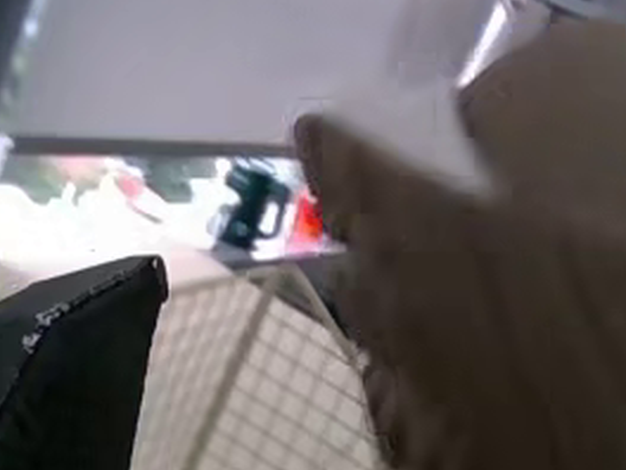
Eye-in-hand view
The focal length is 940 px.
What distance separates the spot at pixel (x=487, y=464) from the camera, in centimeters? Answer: 7.6cm
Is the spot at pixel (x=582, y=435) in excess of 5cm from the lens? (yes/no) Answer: yes
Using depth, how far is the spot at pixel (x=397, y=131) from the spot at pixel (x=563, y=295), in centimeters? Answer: 2.3cm
